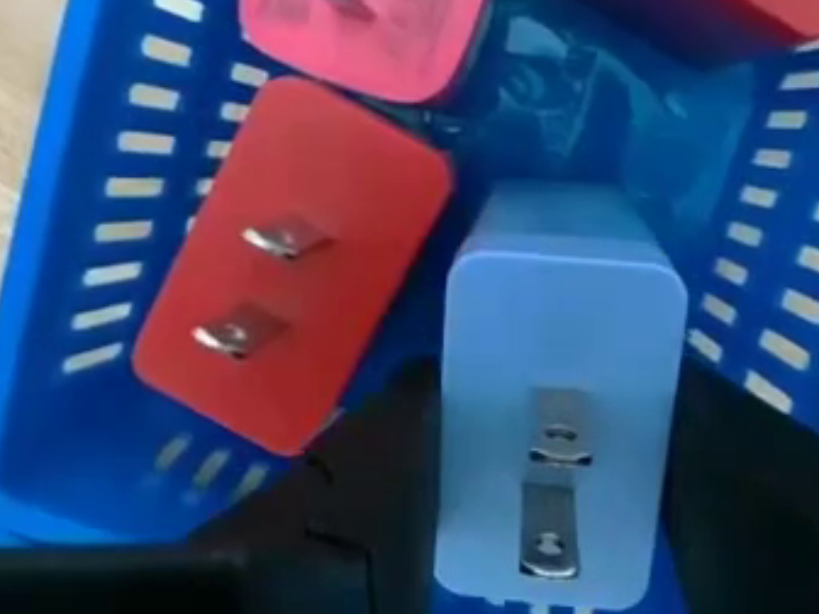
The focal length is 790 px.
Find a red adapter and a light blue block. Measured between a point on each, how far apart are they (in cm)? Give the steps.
Red adapter: pixel (327, 198), depth: about 9.9 cm
Light blue block: pixel (566, 298), depth: about 8.9 cm
Gap in the image plane: about 3.1 cm
Depth gap = 9.9 - 8.9 = 1.0 cm
Distance = sqrt(gap in the image plane^2 + depth gap^2) = sqrt(3.1^2 + 1.0^2) = 3.3 cm
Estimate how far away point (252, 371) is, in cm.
10.3
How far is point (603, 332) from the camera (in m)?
0.089
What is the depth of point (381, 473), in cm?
7.0
